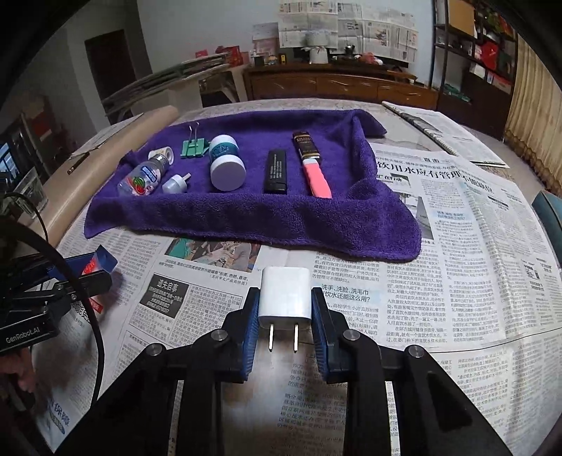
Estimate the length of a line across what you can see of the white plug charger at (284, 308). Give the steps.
Real span ≈ 2.6 cm
Edge pixels: (258, 308), (311, 309)
Span in pixels = √((311 - 258)² + (309 - 308)²) = 53 px
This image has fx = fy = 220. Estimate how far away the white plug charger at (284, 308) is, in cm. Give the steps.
Distance = focal length × real span / span in pixels = 220 × 2.6 / 53 = 10.8 cm
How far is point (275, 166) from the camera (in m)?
0.22
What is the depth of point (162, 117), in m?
0.43
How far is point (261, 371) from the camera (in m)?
0.11
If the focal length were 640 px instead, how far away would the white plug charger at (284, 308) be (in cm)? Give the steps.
Distance = focal length × real span / span in pixels = 640 × 2.6 / 53 = 31.4 cm
